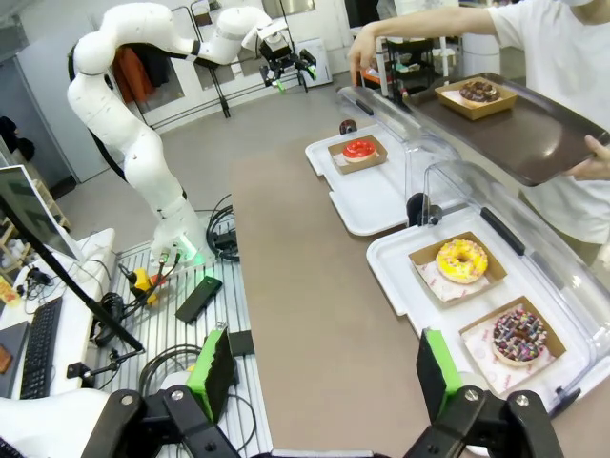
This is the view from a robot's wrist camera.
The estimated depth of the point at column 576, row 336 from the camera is 0.426 m.
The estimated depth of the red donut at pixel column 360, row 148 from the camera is 0.940 m.
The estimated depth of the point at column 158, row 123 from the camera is 4.027 m.
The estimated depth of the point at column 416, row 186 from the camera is 0.690 m.
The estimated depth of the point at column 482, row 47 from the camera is 2.547 m.
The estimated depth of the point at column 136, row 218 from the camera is 2.730 m.
